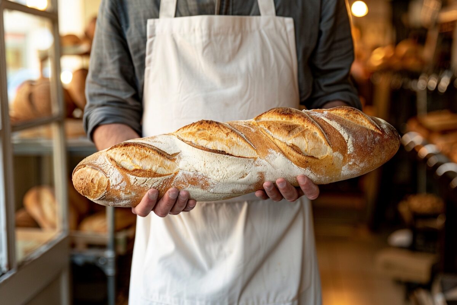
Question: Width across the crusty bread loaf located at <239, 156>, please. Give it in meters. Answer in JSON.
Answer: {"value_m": 0.111}

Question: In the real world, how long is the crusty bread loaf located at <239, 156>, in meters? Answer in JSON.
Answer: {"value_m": 0.510}

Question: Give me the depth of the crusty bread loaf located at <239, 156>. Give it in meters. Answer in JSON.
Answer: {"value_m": 1.141}

